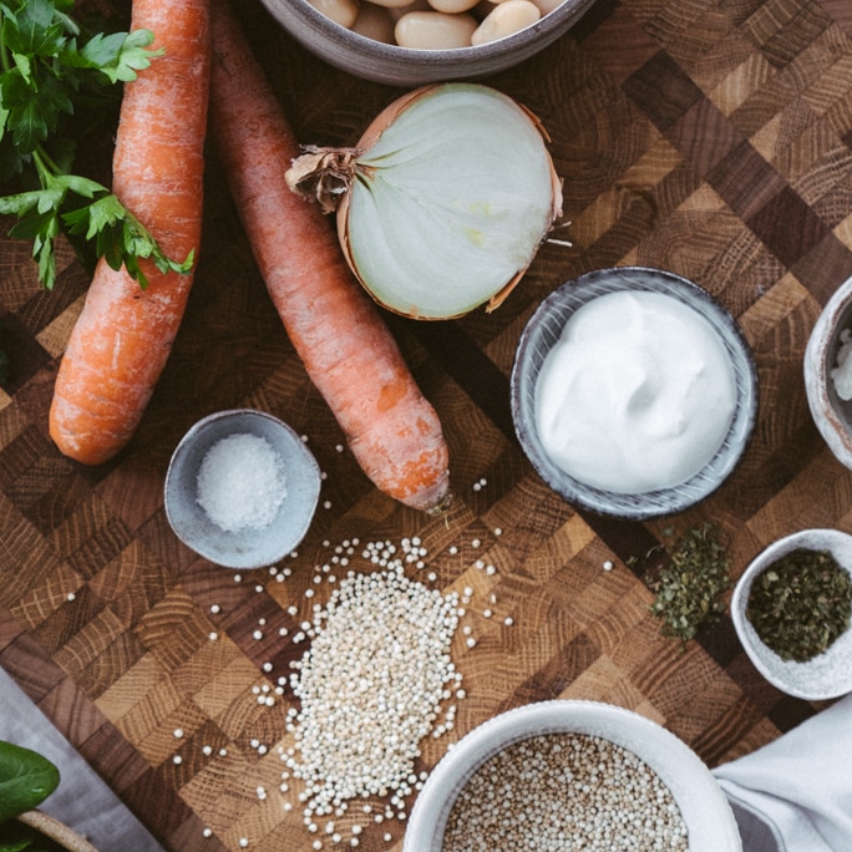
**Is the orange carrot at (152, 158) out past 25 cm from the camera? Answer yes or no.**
Yes

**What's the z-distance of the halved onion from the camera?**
About 53.6 cm

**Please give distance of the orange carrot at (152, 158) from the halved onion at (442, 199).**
About 8.9 cm

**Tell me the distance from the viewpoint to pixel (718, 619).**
About 55.5 cm

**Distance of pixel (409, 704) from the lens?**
About 55.2 cm

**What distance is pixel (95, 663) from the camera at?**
About 55.9 cm

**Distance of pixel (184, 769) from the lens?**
About 55.6 cm

